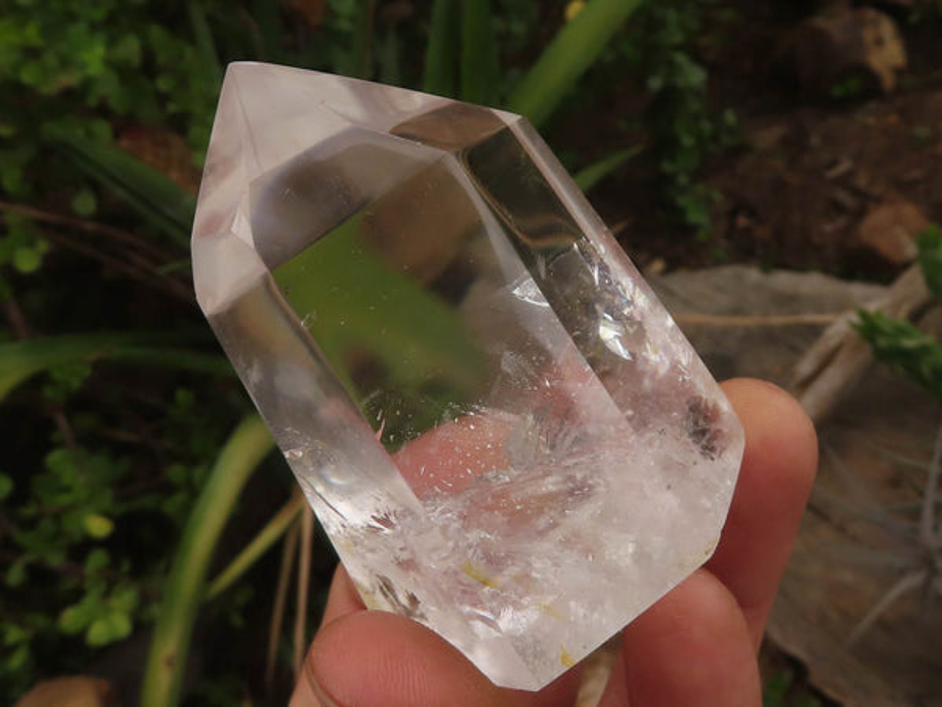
Q1. what is distance of the spot at 377,291 to the camera
Give it in mm. Roughly is fine.
A1. 137 millimeters

Q2. Find the depth of the quartz crystal @ 457,365. Give it in mm. Roughly is fine.
A2. 138 millimeters

Q3. I'd like to know the distance between the spot at 306,200 and the quartz crystal @ 457,365. Give it in mm. Roughly is fine.
A3. 26 millimeters

Q4. So how far is the spot at 388,352 from the spot at 529,508 (mm)? Roughly is fine.
A4. 25 millimeters

Q5. depth of the spot at 388,352
Give it in mm. Roughly is fine.
A5. 137 millimeters

Q6. So how far away from us is the spot at 306,200 in this picture (mm)? Roughly is fine.
A6. 135 millimeters

